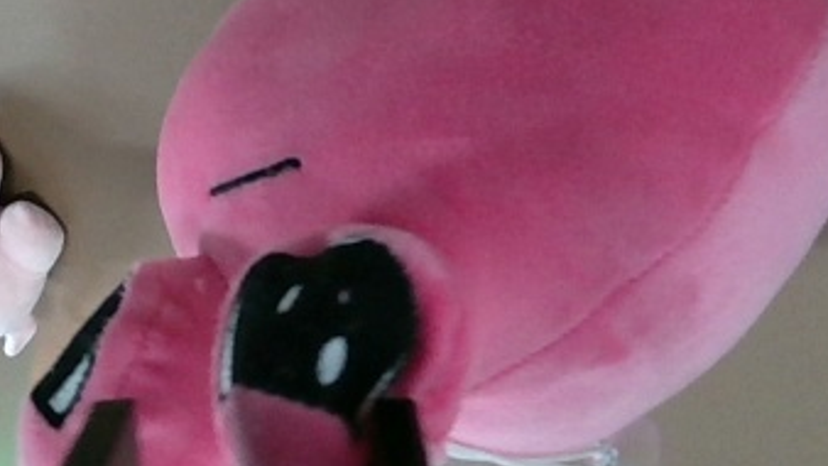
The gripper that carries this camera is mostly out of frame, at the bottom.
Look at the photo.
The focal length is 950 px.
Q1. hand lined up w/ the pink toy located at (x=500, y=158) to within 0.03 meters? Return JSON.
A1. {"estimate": false}

